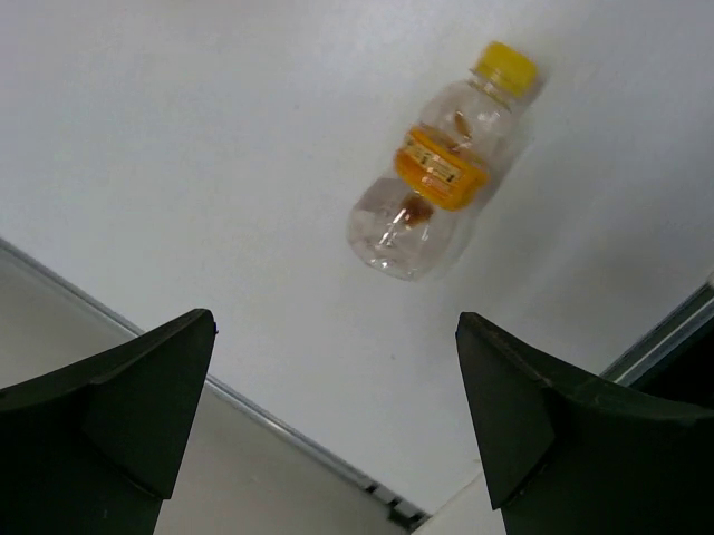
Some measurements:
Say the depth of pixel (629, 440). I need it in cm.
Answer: 5.6
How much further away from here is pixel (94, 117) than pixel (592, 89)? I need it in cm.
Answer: 12.6
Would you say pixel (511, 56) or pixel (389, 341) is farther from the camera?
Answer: pixel (389, 341)
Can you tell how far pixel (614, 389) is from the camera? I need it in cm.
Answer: 8.1
